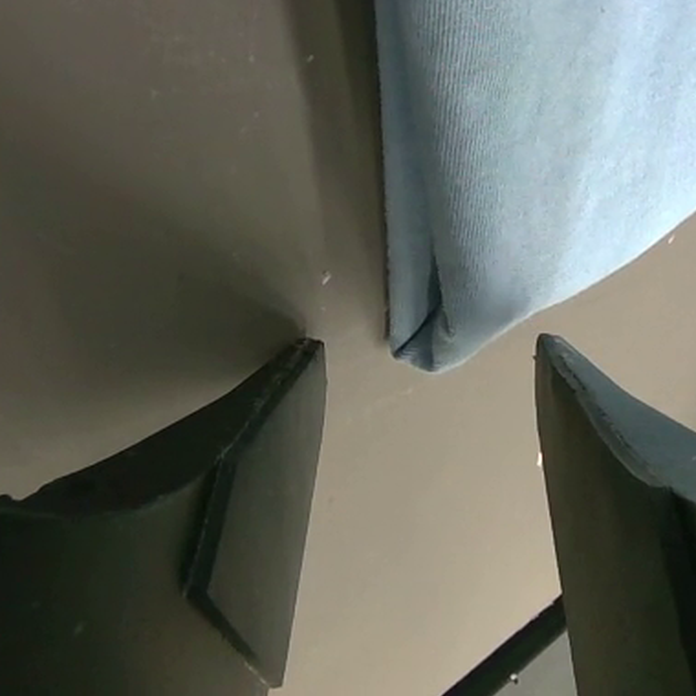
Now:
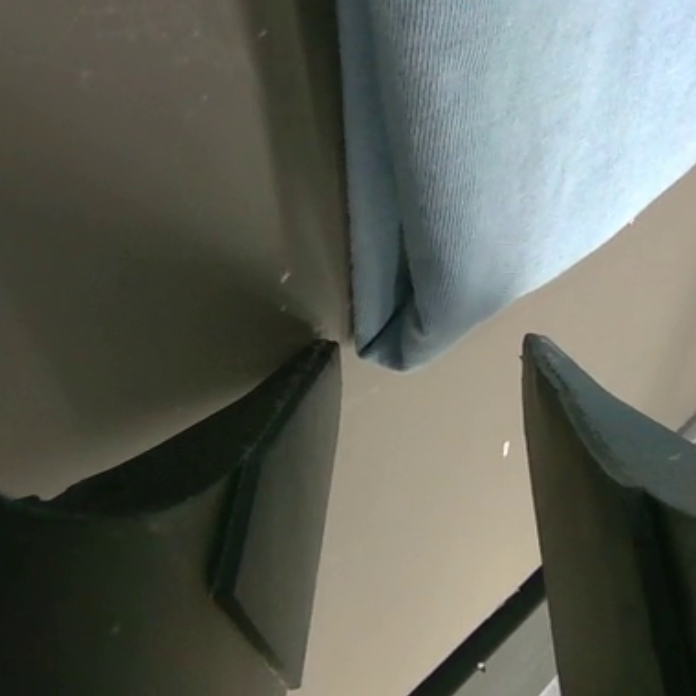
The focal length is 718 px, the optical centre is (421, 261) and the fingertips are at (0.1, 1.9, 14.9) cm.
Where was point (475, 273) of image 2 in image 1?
[498, 280]
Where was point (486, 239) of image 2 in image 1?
[508, 248]
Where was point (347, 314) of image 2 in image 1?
[383, 316]
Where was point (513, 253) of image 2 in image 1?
[536, 263]
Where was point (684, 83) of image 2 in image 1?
out of view
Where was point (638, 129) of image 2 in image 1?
[665, 149]
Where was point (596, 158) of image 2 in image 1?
[621, 177]
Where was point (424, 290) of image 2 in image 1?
[450, 294]
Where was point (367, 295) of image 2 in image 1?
[402, 299]
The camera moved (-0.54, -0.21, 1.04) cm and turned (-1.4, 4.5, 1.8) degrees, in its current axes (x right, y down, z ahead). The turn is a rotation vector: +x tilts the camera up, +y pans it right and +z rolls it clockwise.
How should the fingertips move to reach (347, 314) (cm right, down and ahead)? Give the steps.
Same point in image 1: (383, 316)
Lens distortion: small
Corrected for the turn = (383, 316) rotated by (1.4, -4.5, -1.8) degrees = (328, 301)
Parallax in x = 328 - 347 = -19 px
Pixels from centre = 328 - 421 = -93 px
Depth = (focal length · move right - pixels from centre · move ahead) / parallax = (718 · (-0.54) - (-93) · 1.04) / (-19) = (-387.72 - (-96.72)) / (-19) = -291 / (-19) = 15.3 cm
Right of the camera = (x - centre x) · depth / focal length = (347 - 421) · 15.3 / 718 = -1.6 cm
Down from the camera = (y - centre y) · depth / focal length = (314 - 261) · 15.3 / 718 = 1.1 cm
Offset = (right, down, depth) - fingertips = (-1.6, 1.1, 15.3) - (0.1, 1.9, 14.9) = (-1.7, -0.8, 0.4) cm
Between the fingers? maybe
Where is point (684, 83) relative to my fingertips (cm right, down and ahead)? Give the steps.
Same point in image 1: out of view, so can't triangulate
Depth ≈ 17.4 cm
Right of the camera = (x - centre x) · depth / focal length = (684 - 421) · 17.4 / 718 = 6.4 cm
Down from the camera = (y - centre y) · depth / focal length = (83 - 261) · 17.4 / 718 = -4.3 cm
Offset = (right, down, depth) - fingertips = (6.4, -4.3, 17.4) - (0.1, 1.9, 14.9) = (6.3, -6.2, 2.5) cm
Between the fingers? no
